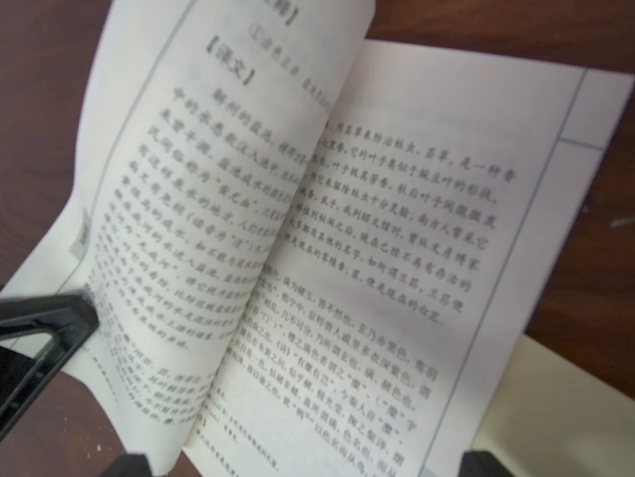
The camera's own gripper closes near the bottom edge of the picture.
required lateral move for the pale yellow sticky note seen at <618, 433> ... right
